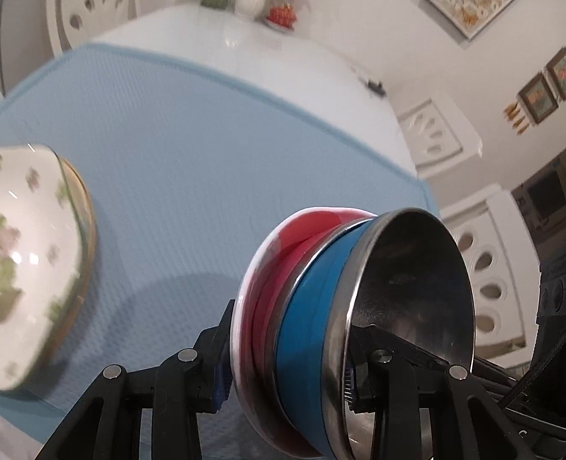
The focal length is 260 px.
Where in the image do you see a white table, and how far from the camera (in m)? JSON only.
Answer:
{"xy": [220, 29], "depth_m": 0.503}

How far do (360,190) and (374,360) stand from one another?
32.0 centimetres

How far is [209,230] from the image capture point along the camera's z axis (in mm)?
225

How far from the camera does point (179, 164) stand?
24.3cm

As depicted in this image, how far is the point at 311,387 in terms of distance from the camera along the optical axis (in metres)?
0.069

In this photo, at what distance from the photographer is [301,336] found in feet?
0.257

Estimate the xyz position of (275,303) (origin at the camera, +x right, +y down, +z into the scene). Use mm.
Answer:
(-3, 27, 93)

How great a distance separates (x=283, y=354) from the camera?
8.2 cm

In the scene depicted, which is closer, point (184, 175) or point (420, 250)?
point (420, 250)

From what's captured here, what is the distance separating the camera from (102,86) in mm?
242

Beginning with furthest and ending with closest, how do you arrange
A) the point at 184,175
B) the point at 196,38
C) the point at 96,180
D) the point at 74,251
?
1. the point at 196,38
2. the point at 184,175
3. the point at 96,180
4. the point at 74,251

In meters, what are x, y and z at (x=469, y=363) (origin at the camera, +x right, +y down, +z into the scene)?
(0.112, 0.079, 0.109)

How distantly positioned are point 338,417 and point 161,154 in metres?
0.264

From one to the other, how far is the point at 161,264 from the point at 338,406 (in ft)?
0.571

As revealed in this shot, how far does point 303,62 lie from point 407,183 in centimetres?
41.7

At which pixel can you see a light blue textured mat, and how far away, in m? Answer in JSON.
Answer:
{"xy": [187, 135], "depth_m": 0.266}

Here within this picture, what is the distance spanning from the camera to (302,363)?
7.4cm

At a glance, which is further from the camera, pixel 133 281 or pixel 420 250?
pixel 133 281

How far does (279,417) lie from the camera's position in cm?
8.6
